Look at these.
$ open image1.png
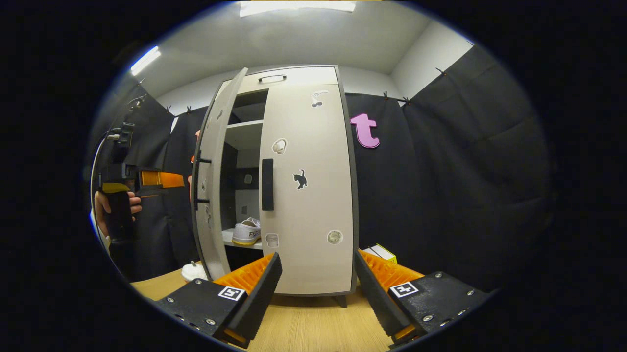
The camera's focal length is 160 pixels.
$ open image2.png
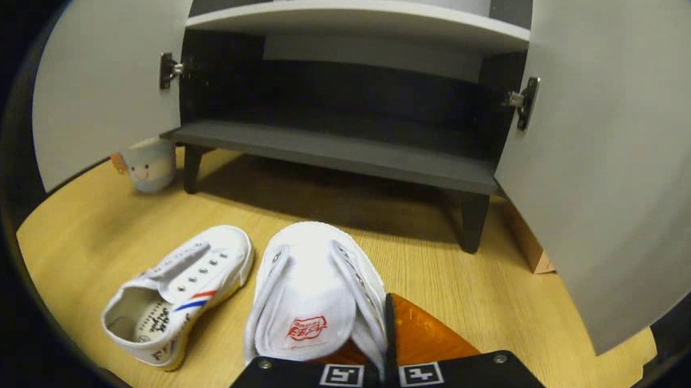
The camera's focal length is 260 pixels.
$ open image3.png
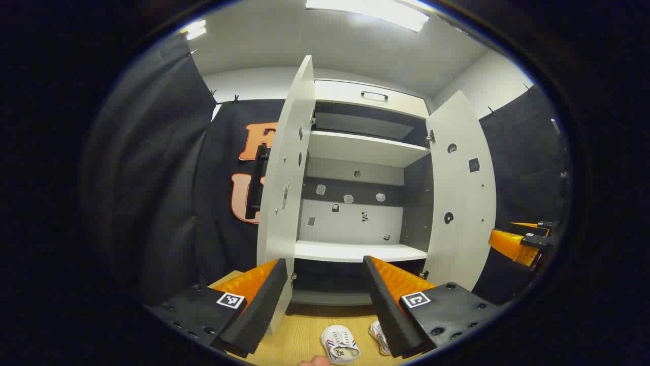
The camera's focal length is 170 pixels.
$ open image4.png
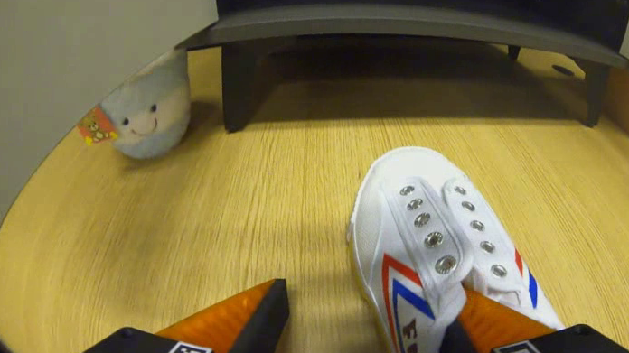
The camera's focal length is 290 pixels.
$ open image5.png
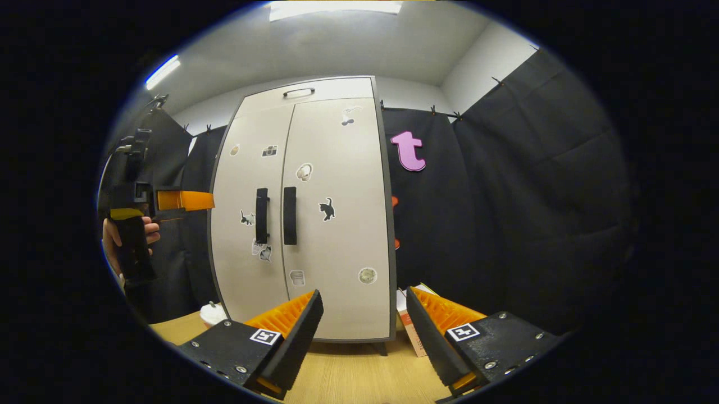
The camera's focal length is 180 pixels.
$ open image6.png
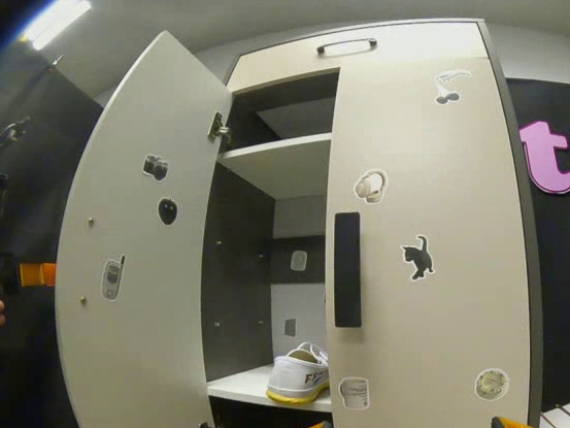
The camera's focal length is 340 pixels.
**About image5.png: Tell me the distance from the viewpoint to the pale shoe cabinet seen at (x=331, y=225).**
Maybe 40.6cm.

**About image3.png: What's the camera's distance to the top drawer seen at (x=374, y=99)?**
Depth: 53.5cm.

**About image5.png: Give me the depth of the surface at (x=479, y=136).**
Approximately 81.7cm.

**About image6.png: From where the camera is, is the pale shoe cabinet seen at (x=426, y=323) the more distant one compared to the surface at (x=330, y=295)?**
No.

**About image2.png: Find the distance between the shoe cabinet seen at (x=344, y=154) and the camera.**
29.3cm, roughly.

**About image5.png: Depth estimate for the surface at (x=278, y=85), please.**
Looks like 49.6cm.

